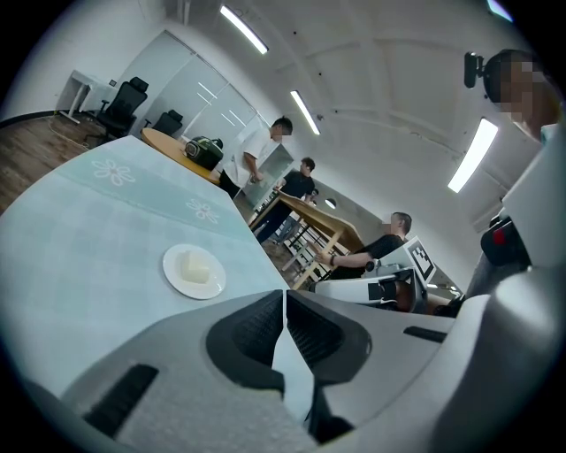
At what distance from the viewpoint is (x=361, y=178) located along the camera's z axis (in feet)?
10.169

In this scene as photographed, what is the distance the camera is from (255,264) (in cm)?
48.3

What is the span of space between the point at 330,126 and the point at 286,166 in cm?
189.5

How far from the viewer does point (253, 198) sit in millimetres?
4605

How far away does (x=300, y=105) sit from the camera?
2.174 m

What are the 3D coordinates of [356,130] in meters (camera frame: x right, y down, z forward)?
(1.731, -2.259, 2.542)

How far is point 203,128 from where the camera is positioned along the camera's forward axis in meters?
2.400

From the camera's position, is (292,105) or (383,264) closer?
(383,264)

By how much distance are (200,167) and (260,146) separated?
1.942ft

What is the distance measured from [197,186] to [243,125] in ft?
10.613

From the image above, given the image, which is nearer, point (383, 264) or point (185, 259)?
point (383, 264)

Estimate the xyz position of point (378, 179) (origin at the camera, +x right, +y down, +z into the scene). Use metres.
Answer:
(2.399, -1.177, 2.860)

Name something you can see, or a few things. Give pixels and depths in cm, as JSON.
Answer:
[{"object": "plate", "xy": [193, 271], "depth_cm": 23.1}]

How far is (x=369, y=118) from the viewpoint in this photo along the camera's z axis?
203.9cm

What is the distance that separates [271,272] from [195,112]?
143.79 inches

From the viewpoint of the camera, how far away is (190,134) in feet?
7.544

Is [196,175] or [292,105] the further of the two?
[292,105]

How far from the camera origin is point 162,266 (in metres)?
0.203
